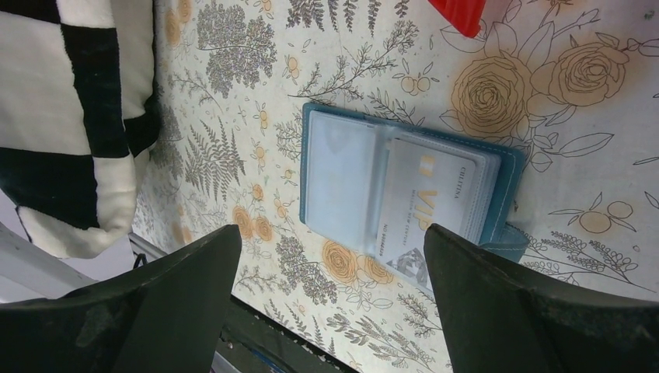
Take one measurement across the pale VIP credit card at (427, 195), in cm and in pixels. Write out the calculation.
True size ~ 6.3 cm
Opposite edges: (419, 249), (434, 149)
Size in the image = sqrt((434 - 419)**2 + (249 - 149)**2) = 101 px
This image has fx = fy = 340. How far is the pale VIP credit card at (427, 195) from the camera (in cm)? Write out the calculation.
Depth = focal length * true size / size in the image = 340 * 6.3 / 101 = 21.2 cm
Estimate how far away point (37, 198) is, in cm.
39.5
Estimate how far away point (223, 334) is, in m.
0.49
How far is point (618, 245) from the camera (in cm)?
15.0
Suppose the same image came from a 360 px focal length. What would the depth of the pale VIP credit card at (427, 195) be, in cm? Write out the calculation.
Depth = focal length * true size / size in the image = 360 * 6.3 / 101 = 22.5 cm
